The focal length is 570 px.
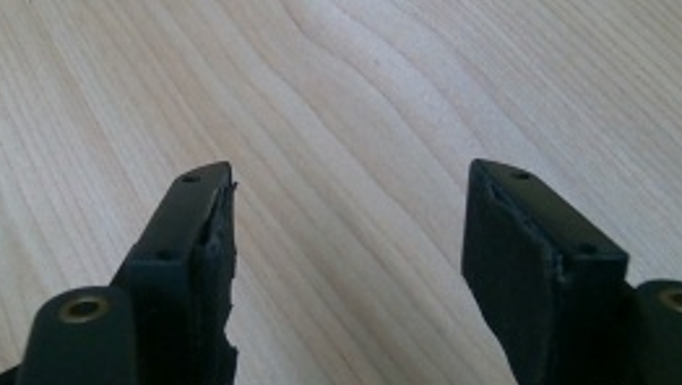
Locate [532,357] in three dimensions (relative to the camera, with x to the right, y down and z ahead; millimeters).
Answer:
(25, 22, 79)

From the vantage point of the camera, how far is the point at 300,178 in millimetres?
164

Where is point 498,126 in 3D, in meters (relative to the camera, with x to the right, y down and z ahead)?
(0.046, -0.020, 0.168)

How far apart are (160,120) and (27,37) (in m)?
0.06

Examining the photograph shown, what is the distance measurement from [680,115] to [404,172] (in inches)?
3.20

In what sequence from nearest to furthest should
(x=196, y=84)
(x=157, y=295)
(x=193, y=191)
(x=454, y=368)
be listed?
(x=157, y=295)
(x=193, y=191)
(x=454, y=368)
(x=196, y=84)

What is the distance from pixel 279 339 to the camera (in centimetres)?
15.2

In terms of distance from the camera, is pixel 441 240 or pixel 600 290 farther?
pixel 441 240

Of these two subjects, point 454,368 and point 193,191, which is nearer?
point 193,191

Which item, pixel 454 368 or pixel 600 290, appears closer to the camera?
pixel 600 290

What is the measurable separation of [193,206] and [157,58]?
106mm

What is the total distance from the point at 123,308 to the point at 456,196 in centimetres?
11.3

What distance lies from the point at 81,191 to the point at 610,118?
0.16 m

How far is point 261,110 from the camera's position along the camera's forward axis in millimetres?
169

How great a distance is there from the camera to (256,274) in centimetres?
15.7

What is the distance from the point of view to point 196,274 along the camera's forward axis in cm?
7.4

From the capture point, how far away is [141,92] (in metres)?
0.17

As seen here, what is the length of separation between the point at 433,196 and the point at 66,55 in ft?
0.41

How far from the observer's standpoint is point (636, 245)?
15.8cm

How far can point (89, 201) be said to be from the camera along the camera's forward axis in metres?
0.16

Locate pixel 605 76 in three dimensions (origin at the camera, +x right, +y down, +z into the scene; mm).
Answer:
(78, -35, 171)

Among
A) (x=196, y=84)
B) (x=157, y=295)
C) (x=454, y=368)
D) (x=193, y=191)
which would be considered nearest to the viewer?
(x=157, y=295)

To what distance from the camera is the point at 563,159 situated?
16.5cm
